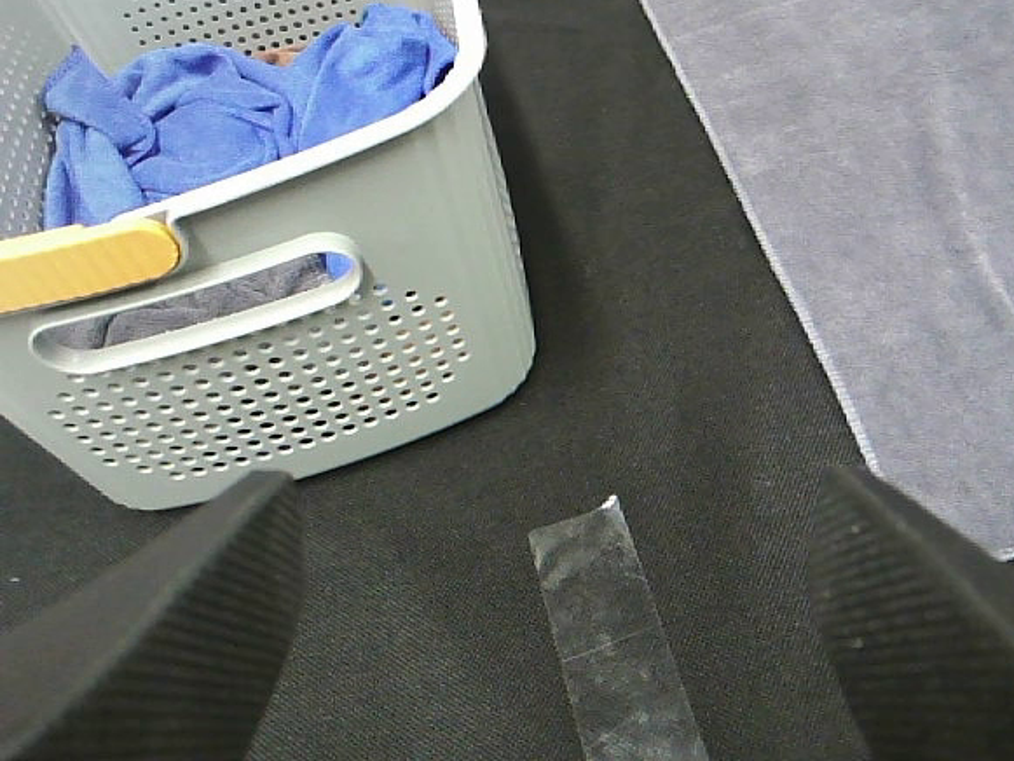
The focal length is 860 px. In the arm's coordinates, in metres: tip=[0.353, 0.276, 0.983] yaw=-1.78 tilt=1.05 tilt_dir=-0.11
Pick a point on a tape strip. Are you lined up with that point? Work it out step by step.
Tape strip: pixel (625, 690)
Where the gripper would land if lowered vertically: below the image
Gap right in the image ≈ -0.007 m
Gap up in the image ≈ 0.048 m
Image right, in the arm's axes = (cos(yaw), sin(yaw)) = (cos(-1.78), sin(-1.78)) = (-0.208, -0.978)
Image up, in the arm's axes = (-sin(yaw), cos(yaw)) = (0.978, -0.208)
Move = gap right × image right + gap up × image up = -0.007 × (-0.208, -0.978) + 0.048 × (0.978, -0.208) = (0.048, -0.003) m
Target = tip + move = (0.353, 0.276) + (0.048, -0.003) = (0.401, 0.273) m
Length of the move = √(0.048² + (-0.003)²) = 0.048 m
Lined up (within 0.02 m)? 0.048 ≥ 0.02, so no
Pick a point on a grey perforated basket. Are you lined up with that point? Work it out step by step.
Grey perforated basket: pixel (304, 384)
Where the gripper would land if lowered vertically: below the image
Gap right in the image ≈ -0.133 m
Gap up in the image ≈ 0.155 m
Image right, in the arm's axes = (cos(yaw), sin(yaw)) = (cos(-1.78), sin(-1.78)) = (-0.208, -0.978)
Image up, in the arm's axes = (-sin(yaw), cos(yaw)) = (0.978, -0.208)
Move = gap right × image right + gap up × image up = -0.133 × (-0.208, -0.978) + 0.155 × (0.978, -0.208) = (0.179, 0.098) m
Target = tip + move = (0.353, 0.276) + (0.179, 0.098) = (0.532, 0.374) m
Length of the move = √(0.179² + 0.098²) = 0.204 m
Lined up (within 0.02 m)? 0.204 ≥ 0.02, so no
